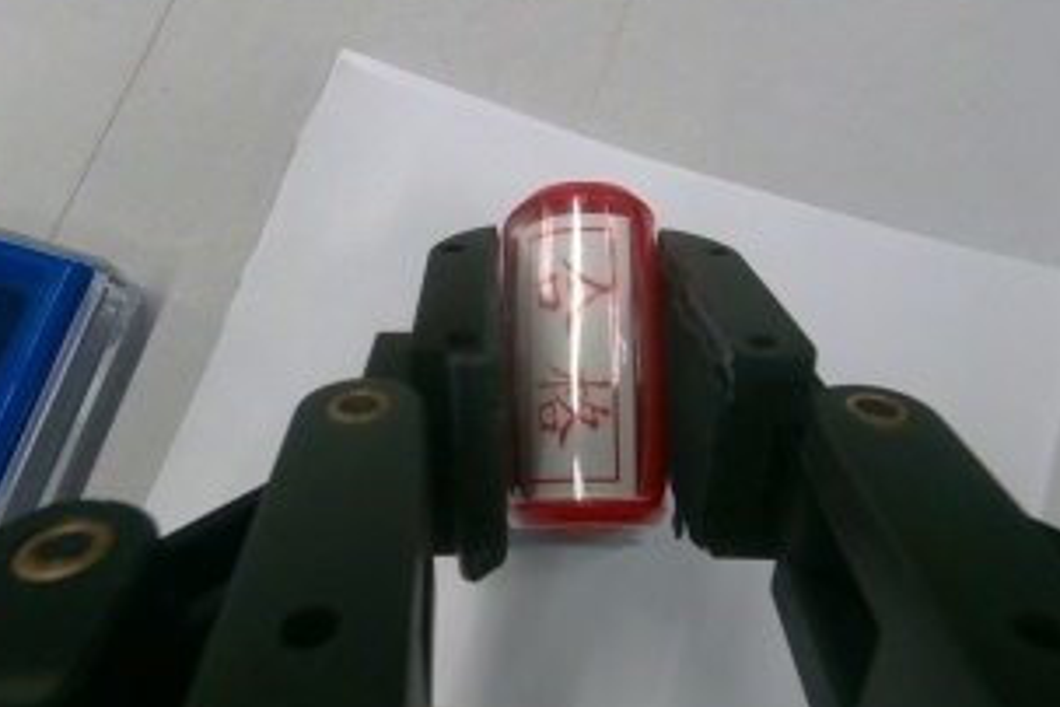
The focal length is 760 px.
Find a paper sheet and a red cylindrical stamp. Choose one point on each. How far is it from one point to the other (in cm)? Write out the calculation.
Paper sheet: pixel (613, 656), depth ≈ 12.9 cm
Red cylindrical stamp: pixel (578, 232), depth ≈ 10.5 cm
Difference in the image plane ≈ 6.8 cm
Depth difference = 12.9 − 10.5 = 2.4 cm
Total distance = √(difference in the image plane² + depth difference²) = √(6.8² + 2.4²) = 7.2 cm
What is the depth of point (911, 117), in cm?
15.5
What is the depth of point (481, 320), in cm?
8.9
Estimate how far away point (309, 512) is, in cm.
6.4
